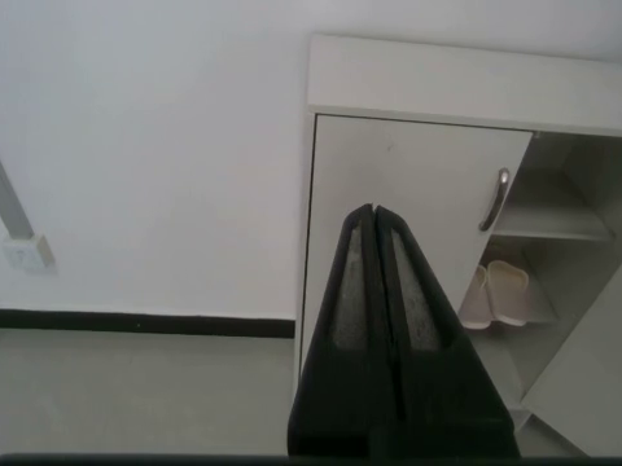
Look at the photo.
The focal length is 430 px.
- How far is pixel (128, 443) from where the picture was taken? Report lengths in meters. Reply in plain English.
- Depth: 0.828 m.
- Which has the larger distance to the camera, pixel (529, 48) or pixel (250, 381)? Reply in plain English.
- The farther one is pixel (250, 381).
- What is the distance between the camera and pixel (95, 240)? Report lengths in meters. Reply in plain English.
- Maybe 0.845 m.
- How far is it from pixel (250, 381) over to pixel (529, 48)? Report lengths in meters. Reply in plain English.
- Just about 0.819 m.
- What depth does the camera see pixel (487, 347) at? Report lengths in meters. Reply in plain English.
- Somewhere near 0.889 m.
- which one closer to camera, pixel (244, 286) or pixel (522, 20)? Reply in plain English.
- Pixel (522, 20), by the look of it.
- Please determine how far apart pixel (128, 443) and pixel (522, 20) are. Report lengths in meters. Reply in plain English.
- Roughly 0.998 m.
